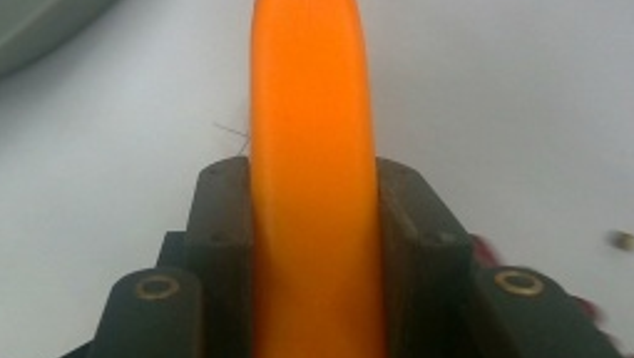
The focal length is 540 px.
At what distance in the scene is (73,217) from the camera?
0.573ft

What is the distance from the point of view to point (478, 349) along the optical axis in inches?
2.81

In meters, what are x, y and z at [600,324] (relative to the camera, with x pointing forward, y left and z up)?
(0.132, -0.067, -0.035)

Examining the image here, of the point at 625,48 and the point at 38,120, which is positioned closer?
the point at 625,48

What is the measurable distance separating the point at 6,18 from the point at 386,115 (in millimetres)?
152

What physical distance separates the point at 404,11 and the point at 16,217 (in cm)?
14.6

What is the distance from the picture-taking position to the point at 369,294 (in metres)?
0.085

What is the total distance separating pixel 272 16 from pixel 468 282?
0.162 ft

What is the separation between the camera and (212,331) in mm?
76

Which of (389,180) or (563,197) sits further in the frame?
(563,197)

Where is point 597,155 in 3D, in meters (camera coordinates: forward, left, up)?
(0.142, -0.069, 0.006)

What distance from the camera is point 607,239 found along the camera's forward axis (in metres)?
0.136

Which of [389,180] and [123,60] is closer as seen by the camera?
[389,180]

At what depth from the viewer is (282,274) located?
83 millimetres

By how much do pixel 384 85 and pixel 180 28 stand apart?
0.073 metres

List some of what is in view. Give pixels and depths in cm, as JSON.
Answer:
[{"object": "handle", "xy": [317, 220], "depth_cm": 8.2}]

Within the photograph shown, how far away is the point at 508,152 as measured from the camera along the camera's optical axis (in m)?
0.147

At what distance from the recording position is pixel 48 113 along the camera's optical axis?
0.614 feet
